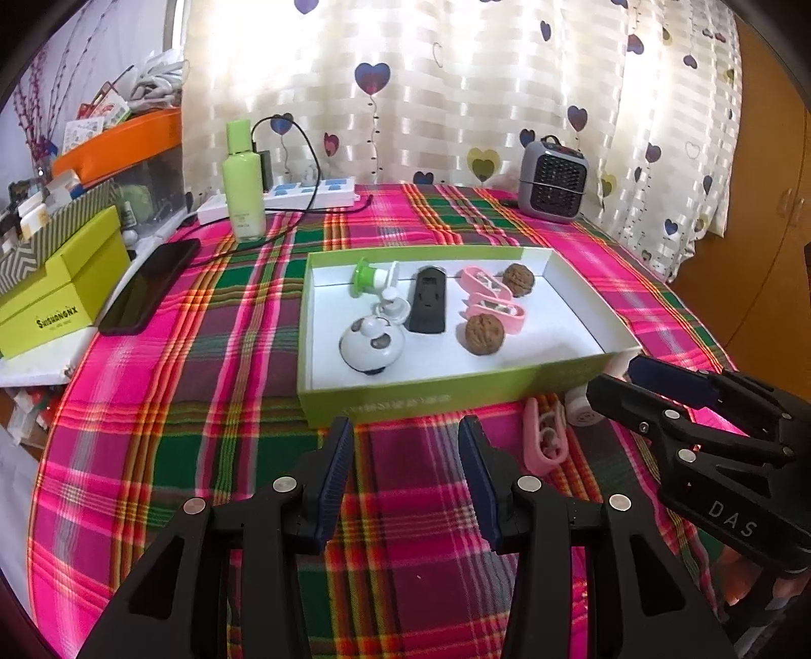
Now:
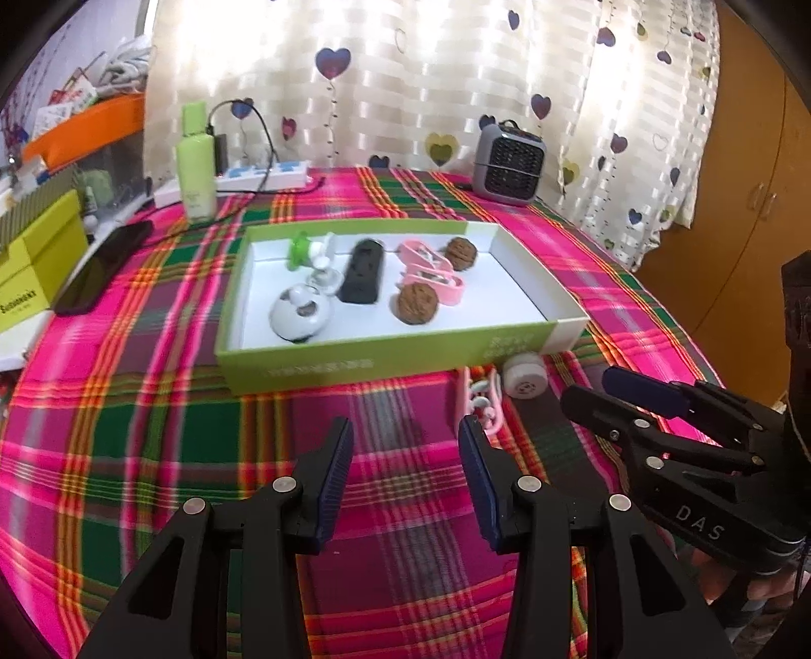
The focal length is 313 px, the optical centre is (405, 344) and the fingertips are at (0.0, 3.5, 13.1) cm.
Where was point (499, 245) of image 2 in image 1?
[553, 269]
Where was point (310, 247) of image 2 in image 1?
[375, 275]
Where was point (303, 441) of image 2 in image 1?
[383, 473]
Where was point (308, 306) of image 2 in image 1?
[382, 339]
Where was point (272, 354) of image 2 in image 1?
[353, 390]
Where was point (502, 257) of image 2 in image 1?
[555, 282]
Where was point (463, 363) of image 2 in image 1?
[530, 395]
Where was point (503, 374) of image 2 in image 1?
[565, 404]
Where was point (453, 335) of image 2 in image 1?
[522, 368]
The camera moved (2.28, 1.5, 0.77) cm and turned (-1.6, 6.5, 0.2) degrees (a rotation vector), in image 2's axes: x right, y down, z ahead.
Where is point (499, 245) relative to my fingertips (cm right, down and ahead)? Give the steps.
Same point in image 1: (553, 269)
Lens distortion: large, but it mostly cancels out here
With the camera's turn undone = (553, 269) rotated by (1.6, -6.5, -0.2) degrees = (512, 263)
Parallax in y = 263 - 245 = 18 px
Pixels from centre = 263 - 344 = -81 px
Depth = (focal length · move down - pixels from centre · move ahead) / parallax = (313 · 1.5 - (-81) · 0.77) / 18 = (469.5 - (-62.37)) / 18 = 531.87 / 18 = 29.5 cm
Right of the camera ≈ 9.6 cm
Down from the camera ≈ -10.1 cm
From the fingertips = (right, down, depth) - fingertips = (9.6, -10.1, 29.5) - (0.0, 3.5, 13.1) = (9.6, -13.6, 16.4) cm
Would closing now pinch that exact spot? no
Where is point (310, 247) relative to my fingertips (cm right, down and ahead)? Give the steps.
Same point in image 1: (375, 275)
Lens distortion: too large to triangulate
Depth ≈ 22.7 cm
Right of the camera ≈ -7.3 cm
Down from the camera ≈ -7.6 cm
From the fingertips = (right, down, depth) - fingertips = (-7.3, -7.6, 22.7) - (0.0, 3.5, 13.1) = (-7.3, -11.1, 9.6) cm
Would closing now pinch that exact spot? no
